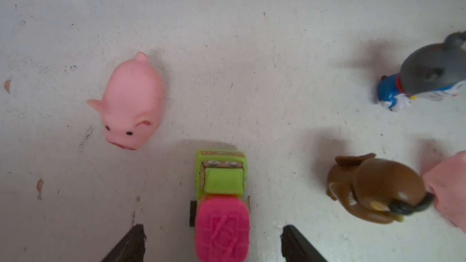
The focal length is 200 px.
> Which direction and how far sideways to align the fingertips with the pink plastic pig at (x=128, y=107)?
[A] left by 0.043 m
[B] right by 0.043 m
A
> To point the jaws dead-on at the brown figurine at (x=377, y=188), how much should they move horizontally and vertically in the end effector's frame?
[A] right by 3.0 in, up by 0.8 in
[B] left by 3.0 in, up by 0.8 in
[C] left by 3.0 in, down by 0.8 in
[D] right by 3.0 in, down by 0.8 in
A
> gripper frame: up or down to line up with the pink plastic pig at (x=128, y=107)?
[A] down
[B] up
B
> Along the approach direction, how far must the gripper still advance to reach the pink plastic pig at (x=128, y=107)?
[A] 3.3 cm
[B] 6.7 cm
A
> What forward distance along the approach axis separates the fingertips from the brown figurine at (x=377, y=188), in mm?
8 mm
